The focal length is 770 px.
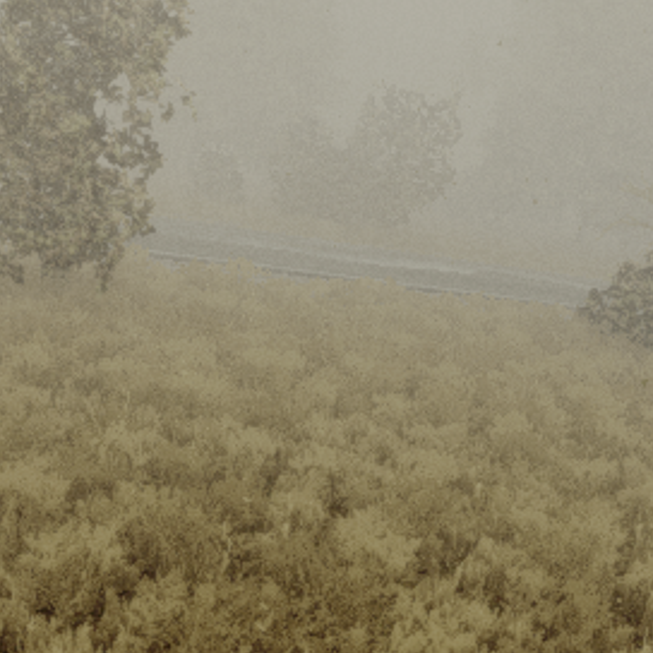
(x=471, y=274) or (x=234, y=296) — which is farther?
(x=471, y=274)

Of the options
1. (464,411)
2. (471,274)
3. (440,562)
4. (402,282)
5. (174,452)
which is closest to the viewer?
(440,562)

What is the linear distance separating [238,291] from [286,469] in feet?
23.6

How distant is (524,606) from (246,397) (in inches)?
183

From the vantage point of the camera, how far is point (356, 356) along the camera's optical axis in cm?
1126

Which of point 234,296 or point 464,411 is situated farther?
point 234,296

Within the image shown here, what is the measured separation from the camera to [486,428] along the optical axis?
9.81 metres

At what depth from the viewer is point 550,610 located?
16.9 ft

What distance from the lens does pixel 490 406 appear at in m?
10.1

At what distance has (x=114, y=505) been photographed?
6017mm

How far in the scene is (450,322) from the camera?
53.3ft

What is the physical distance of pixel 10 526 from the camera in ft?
19.6

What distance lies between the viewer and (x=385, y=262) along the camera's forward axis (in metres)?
22.9

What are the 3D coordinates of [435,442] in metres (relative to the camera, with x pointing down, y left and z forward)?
(1.39, -1.30, 8.82)

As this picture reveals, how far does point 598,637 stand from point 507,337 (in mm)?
9638

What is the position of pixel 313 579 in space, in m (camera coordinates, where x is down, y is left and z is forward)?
(1.74, 0.09, 5.07)

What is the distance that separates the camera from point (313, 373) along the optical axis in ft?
36.9

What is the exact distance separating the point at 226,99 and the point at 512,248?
1760 cm

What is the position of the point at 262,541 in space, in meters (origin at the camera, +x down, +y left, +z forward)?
(1.75, 0.50, 6.09)

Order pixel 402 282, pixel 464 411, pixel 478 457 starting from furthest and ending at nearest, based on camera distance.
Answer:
1. pixel 402 282
2. pixel 464 411
3. pixel 478 457

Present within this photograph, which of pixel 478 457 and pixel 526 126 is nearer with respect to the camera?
pixel 478 457
